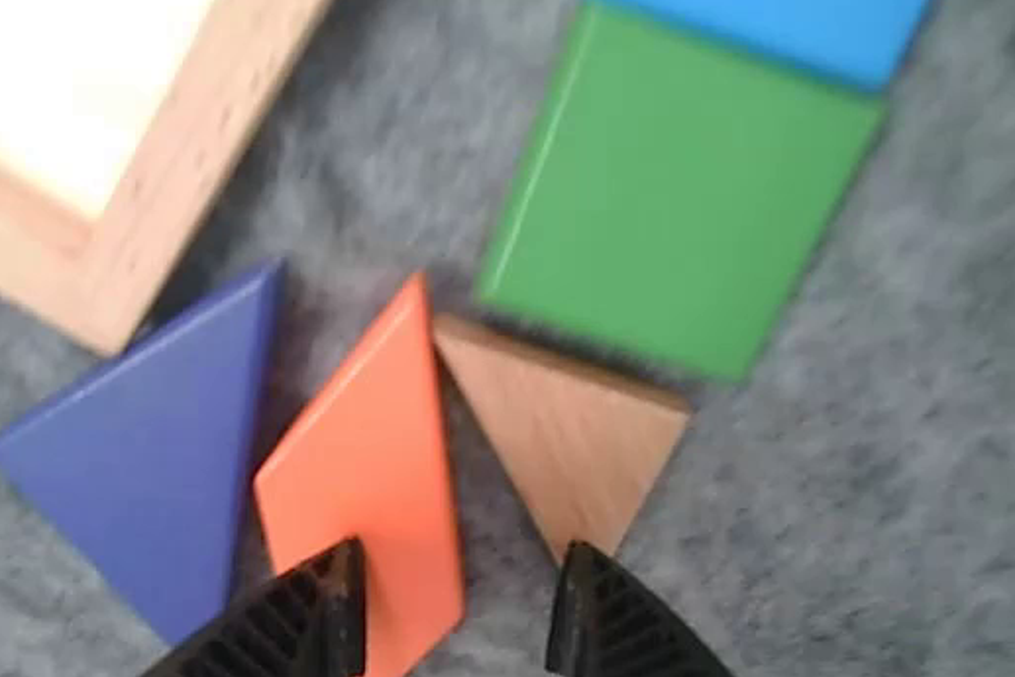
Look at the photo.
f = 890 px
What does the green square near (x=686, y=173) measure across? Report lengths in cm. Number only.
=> 3.6
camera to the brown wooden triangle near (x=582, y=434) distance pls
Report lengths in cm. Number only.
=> 11.9
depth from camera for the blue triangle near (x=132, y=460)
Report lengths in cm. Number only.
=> 11.7
